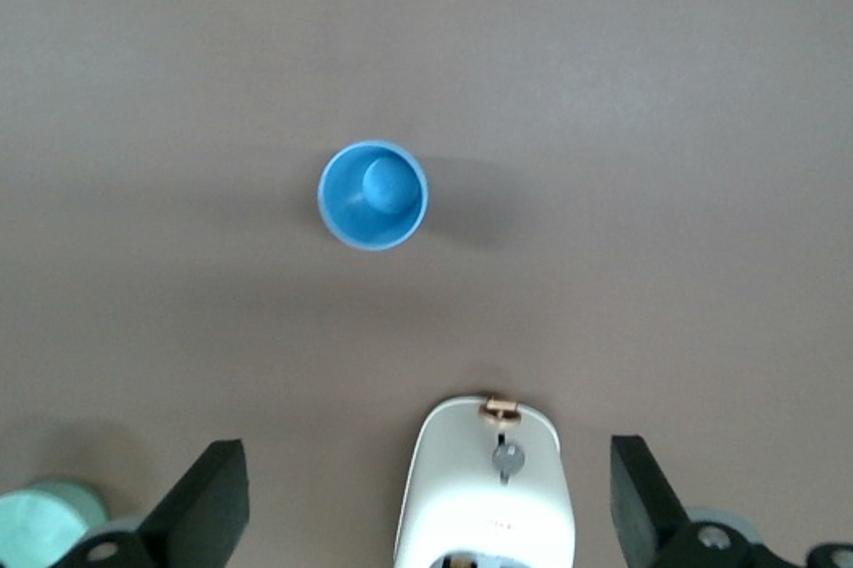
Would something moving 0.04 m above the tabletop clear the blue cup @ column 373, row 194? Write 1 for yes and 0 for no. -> 0
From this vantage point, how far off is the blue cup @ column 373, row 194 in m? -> roughly 0.582 m
